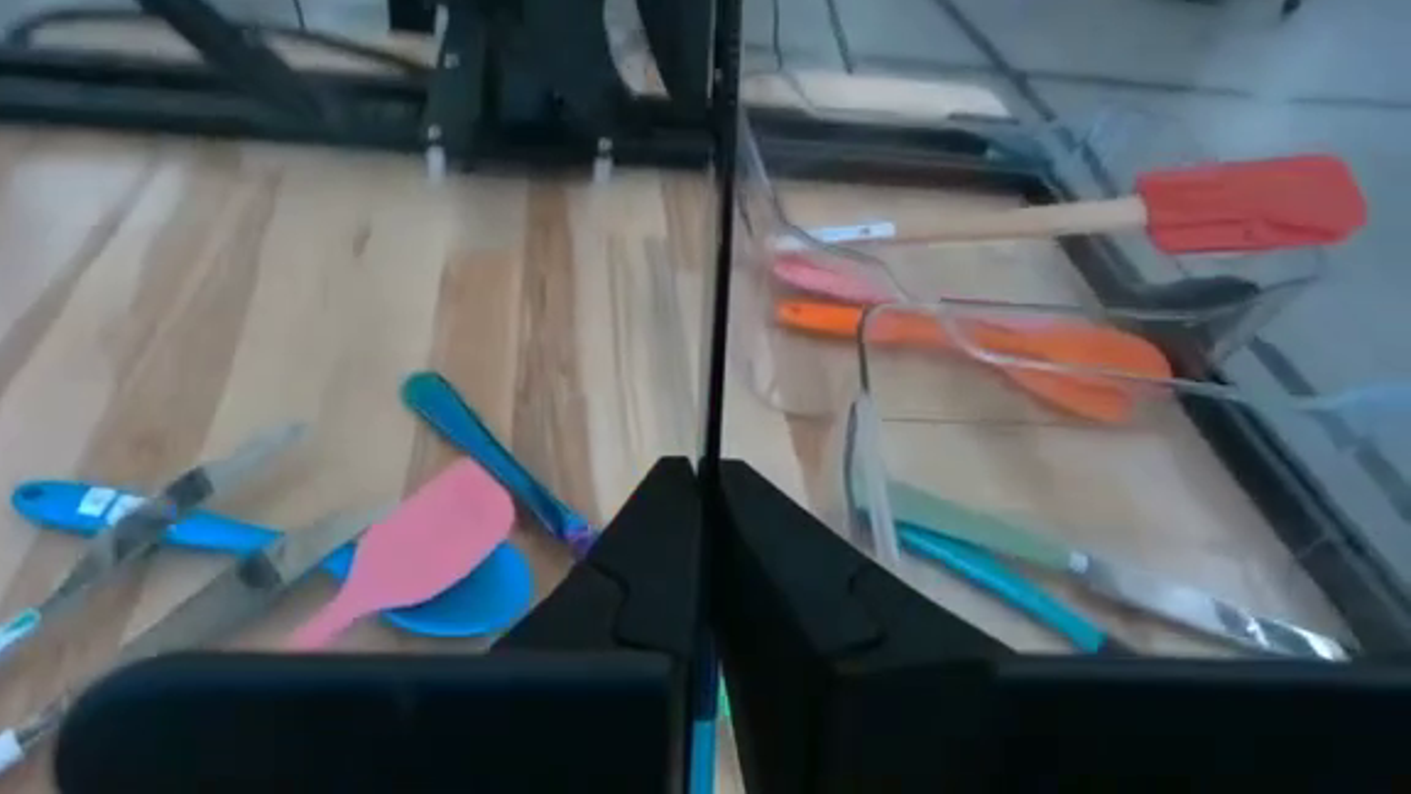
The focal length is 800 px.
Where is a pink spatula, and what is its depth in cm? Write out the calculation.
Position in the image: (412, 552)
Endpoints: (368, 530), (424, 599)
Size in the image = √((424 - 368)² + (599 - 530)²) = 89 px
Real size ≈ 3.4 cm
Distance = focal length · real size / size in the image = 800 · 3.4 / 89 = 30.6 cm
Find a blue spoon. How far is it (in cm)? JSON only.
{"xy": [101, 508], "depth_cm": 29.7}
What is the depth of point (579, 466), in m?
0.353
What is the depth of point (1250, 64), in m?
3.288
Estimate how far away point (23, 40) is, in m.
0.526
